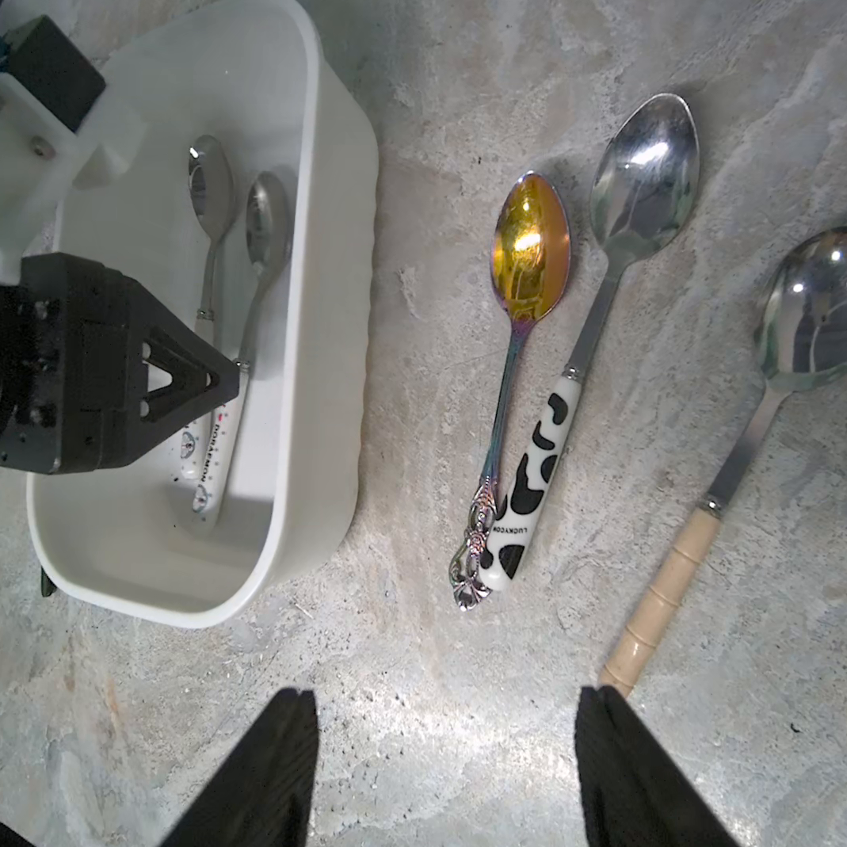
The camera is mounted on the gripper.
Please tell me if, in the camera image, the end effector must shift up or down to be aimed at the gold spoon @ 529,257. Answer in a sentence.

For pointing at the gold spoon @ 529,257, the required shift in the wrist image is up.

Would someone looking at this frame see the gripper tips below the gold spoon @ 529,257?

Yep.

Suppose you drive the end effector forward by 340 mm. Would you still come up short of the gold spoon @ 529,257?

nope

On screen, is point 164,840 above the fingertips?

Nope.

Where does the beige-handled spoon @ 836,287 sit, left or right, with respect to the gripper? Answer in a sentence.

The side of the gripper that the beige-handled spoon @ 836,287 is on is the right.

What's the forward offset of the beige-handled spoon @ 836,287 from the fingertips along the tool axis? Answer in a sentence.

For the fingertips to be even with the beige-handled spoon @ 836,287, the arm must advance 93 mm.

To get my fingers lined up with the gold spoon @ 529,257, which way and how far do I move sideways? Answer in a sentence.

For the fingers to line up with the gold spoon @ 529,257, the hand should shift 37 mm right.

